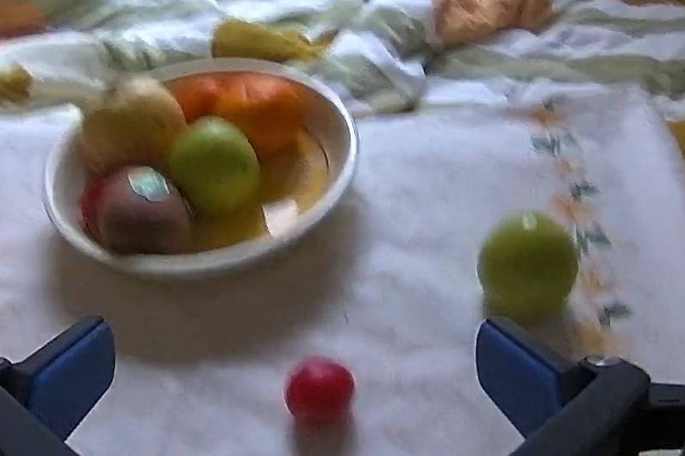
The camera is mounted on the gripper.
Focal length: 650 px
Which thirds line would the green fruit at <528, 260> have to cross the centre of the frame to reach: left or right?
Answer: left
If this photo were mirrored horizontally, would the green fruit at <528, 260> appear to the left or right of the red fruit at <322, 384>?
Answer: left
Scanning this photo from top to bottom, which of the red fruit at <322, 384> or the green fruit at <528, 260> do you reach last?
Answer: the red fruit
